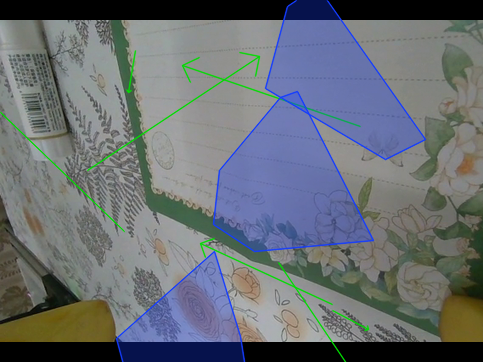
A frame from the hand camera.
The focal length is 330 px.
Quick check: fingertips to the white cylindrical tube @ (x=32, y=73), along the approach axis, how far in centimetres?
15.2
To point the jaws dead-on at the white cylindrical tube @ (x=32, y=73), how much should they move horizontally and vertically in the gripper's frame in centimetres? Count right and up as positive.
-15.4, 4.9
